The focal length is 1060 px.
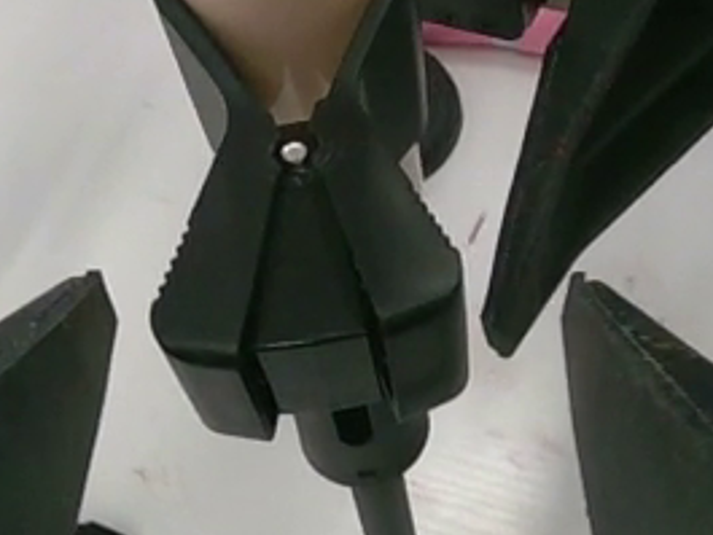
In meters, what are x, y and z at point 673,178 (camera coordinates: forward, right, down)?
(0.514, 0.156, -0.044)

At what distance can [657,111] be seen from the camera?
210 mm

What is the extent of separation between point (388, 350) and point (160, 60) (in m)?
0.51

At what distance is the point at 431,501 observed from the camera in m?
0.44

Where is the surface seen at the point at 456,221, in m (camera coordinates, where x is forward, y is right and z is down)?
(0.516, 0.049, -0.023)

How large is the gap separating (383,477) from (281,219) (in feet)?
0.26

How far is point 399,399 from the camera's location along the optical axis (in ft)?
0.45

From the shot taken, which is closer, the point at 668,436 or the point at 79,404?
the point at 668,436

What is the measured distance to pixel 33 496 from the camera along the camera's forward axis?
11.9 centimetres

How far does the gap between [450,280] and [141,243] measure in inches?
16.53

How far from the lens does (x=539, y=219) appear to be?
0.19 meters

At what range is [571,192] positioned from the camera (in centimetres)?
19.0

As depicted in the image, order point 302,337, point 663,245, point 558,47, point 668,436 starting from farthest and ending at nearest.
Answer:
1. point 663,245
2. point 558,47
3. point 302,337
4. point 668,436

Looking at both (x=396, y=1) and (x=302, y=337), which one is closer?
(x=302, y=337)

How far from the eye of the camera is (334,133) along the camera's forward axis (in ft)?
0.48

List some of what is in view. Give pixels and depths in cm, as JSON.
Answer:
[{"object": "black clip", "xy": [299, 259], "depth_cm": 13.6}]

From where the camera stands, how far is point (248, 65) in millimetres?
163

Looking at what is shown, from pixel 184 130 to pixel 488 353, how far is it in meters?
0.22
